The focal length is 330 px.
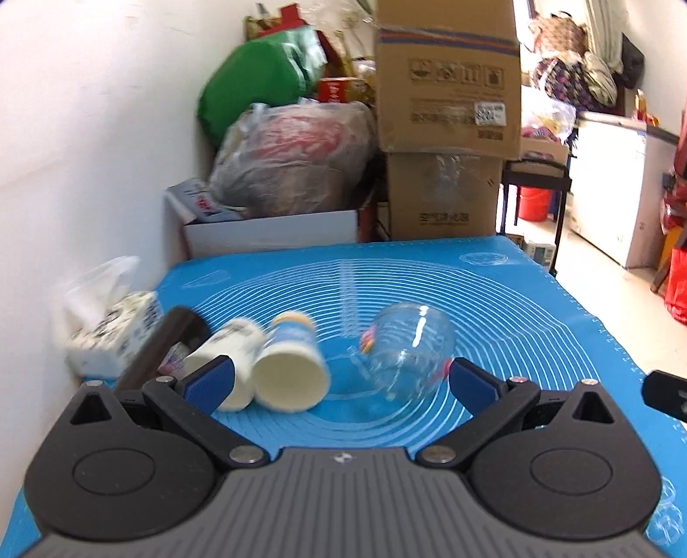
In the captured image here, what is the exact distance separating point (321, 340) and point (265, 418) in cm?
12.0

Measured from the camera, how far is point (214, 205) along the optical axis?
1.806 ft

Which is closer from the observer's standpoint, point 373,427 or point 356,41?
point 373,427

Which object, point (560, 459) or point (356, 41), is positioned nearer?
point (560, 459)

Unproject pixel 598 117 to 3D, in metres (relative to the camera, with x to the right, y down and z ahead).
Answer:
(1.536, -0.978, 1.326)

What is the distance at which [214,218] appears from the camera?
601mm

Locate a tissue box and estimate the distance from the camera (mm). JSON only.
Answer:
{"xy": [116, 328], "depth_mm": 312}

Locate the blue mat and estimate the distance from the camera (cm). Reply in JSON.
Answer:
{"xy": [496, 302], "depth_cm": 40.4}

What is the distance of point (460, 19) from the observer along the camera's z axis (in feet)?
1.278

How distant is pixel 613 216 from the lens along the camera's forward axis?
138.8 centimetres

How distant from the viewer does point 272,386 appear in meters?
0.264

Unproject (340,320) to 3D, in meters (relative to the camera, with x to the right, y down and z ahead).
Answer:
(-0.003, 0.051, 0.399)

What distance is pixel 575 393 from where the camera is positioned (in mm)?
74

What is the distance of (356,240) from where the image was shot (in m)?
0.609

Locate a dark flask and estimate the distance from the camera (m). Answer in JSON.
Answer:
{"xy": [161, 346], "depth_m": 0.269}

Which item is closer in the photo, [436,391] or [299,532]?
[299,532]

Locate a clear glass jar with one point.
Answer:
[408,346]

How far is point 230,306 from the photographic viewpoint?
0.445 meters

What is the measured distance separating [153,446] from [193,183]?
0.552 meters

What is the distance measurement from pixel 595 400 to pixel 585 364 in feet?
0.940

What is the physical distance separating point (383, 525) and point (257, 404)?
10.54 inches
